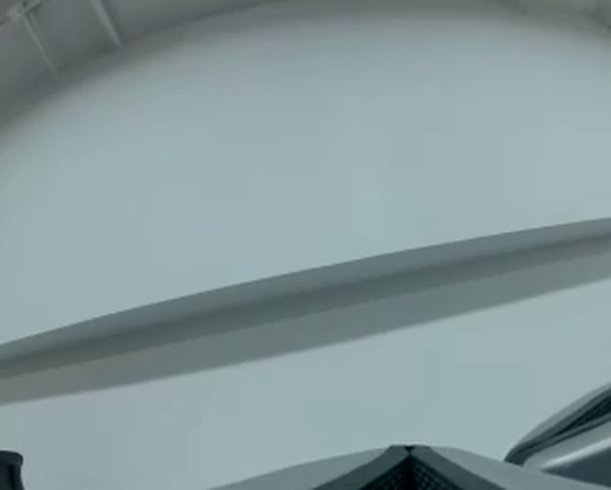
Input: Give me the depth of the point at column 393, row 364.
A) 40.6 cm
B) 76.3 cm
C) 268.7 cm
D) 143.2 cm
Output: B
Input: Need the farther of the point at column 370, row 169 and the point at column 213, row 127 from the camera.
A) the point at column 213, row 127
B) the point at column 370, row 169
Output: A
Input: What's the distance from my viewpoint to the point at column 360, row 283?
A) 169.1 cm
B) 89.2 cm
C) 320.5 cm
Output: B
